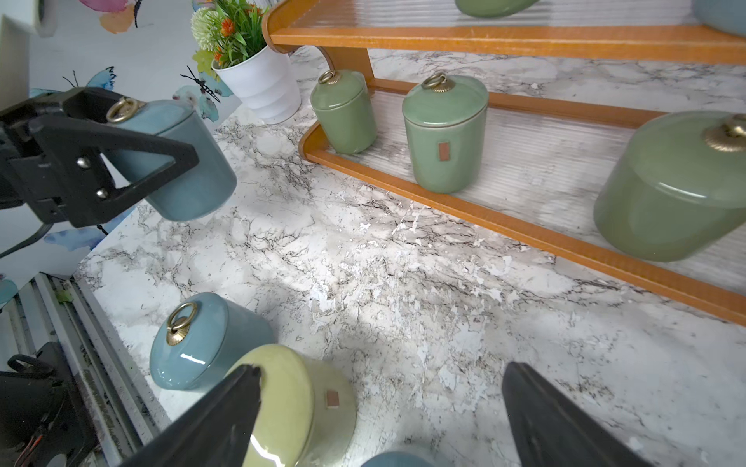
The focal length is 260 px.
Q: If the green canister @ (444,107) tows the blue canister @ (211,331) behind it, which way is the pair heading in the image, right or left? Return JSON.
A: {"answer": "right"}
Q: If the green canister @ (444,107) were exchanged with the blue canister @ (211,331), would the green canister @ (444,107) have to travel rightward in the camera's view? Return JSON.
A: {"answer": "no"}
